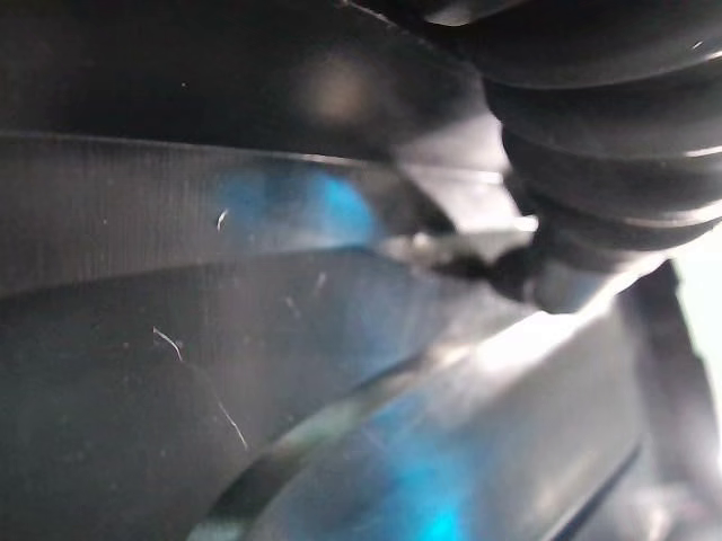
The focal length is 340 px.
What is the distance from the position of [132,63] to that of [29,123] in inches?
1.20

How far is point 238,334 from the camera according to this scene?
8.4 cm

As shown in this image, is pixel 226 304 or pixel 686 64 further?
pixel 226 304

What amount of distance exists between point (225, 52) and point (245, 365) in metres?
0.066

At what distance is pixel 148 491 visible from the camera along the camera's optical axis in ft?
0.238

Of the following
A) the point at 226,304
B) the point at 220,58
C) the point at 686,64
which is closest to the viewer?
the point at 686,64

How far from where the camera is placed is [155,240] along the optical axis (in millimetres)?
79

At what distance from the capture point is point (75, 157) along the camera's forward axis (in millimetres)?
74

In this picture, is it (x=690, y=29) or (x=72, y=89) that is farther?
(x=72, y=89)

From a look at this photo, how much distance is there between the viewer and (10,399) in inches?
2.52

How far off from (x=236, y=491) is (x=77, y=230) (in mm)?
69

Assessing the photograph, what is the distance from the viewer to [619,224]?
68mm

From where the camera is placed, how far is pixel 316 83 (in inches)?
2.85

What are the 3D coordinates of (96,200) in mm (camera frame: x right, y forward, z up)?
(-61, 76, 18)

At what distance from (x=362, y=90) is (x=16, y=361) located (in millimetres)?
89

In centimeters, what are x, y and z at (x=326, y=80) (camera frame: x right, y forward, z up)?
(-1.0, 7.2, 4.2)

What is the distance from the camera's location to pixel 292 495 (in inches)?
3.46

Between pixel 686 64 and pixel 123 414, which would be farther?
pixel 123 414

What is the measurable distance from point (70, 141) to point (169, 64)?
3.3 centimetres

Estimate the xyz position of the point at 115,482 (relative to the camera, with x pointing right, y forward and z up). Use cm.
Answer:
(-5.3, 7.0, -4.2)

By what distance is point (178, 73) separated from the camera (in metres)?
0.065

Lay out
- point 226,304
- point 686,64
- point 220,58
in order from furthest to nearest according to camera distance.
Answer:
point 226,304
point 220,58
point 686,64
